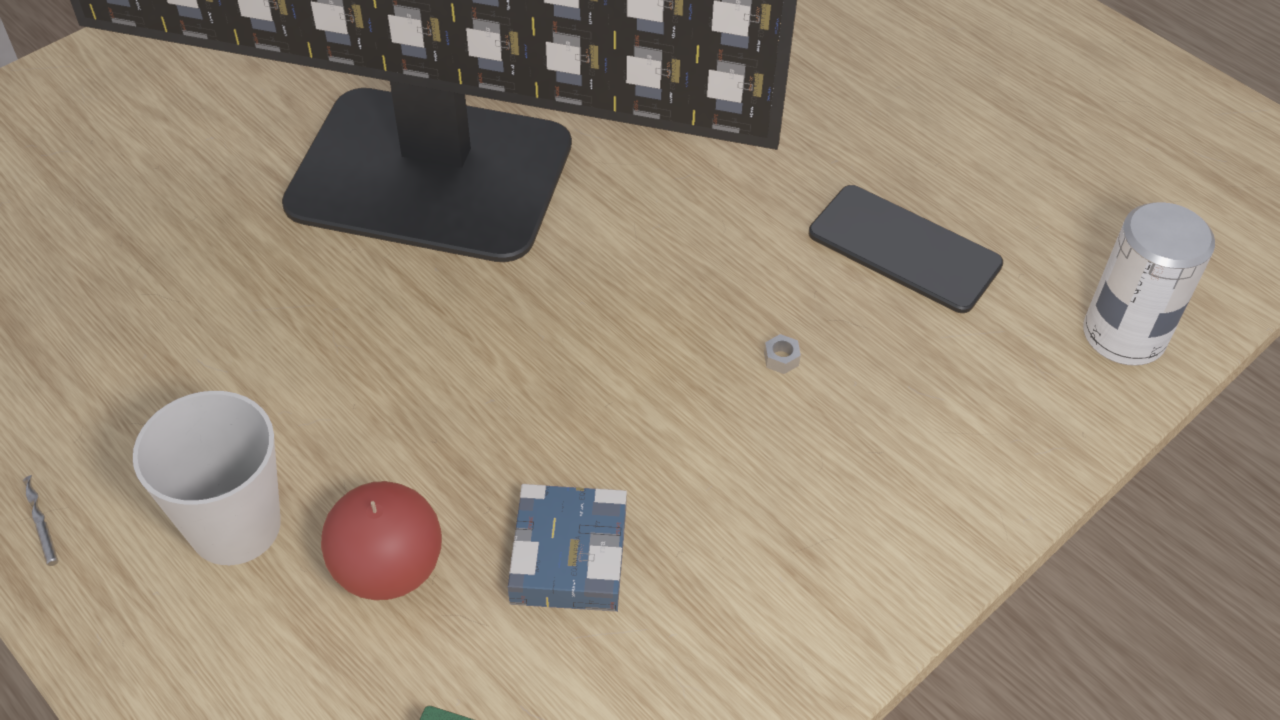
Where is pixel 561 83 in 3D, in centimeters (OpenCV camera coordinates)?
(-6.1, -21.6, 111.4)

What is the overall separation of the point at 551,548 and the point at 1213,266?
613 millimetres

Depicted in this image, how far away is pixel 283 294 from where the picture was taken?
115.2 cm

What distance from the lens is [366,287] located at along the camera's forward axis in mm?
1158

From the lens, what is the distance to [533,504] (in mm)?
1001

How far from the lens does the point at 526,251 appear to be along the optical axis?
1178 mm

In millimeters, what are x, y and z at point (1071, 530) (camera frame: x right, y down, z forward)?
(315, 124, 1039)

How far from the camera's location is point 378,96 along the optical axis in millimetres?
1285

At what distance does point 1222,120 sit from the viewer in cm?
129.8

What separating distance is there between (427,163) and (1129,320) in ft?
1.94

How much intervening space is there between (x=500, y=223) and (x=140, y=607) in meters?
0.42

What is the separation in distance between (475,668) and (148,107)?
64.2cm

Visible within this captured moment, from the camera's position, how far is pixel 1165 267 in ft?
3.37

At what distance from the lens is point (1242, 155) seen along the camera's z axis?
1.27 metres

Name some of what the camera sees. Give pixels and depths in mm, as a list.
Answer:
- nut [782, 346]: 1118 mm
- cup [211, 465]: 1008 mm

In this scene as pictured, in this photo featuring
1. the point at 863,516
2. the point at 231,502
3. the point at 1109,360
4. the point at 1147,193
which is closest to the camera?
the point at 231,502

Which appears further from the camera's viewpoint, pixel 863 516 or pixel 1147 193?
pixel 1147 193

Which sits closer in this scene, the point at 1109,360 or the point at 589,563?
the point at 589,563
